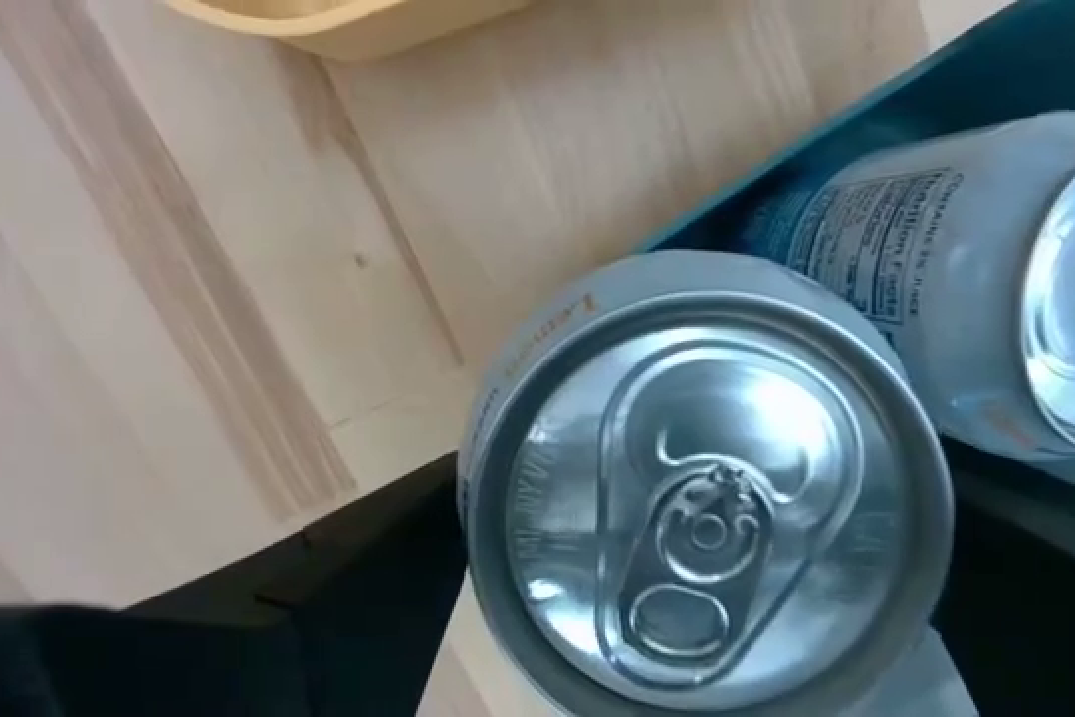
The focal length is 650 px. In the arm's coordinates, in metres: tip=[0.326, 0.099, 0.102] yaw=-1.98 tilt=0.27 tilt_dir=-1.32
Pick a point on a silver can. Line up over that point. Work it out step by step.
Silver can: at (705, 520)
Where the gripper would land: (683, 472)
Offset right in the picture ≈ -0.006 m, ignoring height (the point only appears right of the landing spot because of the viewpoint)
Offset up in the picture ≈ 0.006 m, ignoring height (the point only appears below the landing spot because of the viewpoint)
Picture right, in the arm's axes = (cos(yaw), sin(yaw)) = (cos(-1.98), sin(-1.98)) = (-0.398, -0.917)
Picture up, in the arm's axes = (-sin(yaw), cos(yaw)) = (0.917, -0.398)
Move = offset right · picture right + offset up · picture up = -0.006 · (-0.398, -0.917) + 0.006 · (0.917, -0.398) = (0.008, 0.003) m
New position = tip + move = (0.326, 0.099) + (0.008, 0.003) = (0.334, 0.102) m
Length of the move = √(0.008² + 0.003²) = 0.009 m
Lined up to begin with (within 0.02 m)? 0.009 < 0.02, so yes
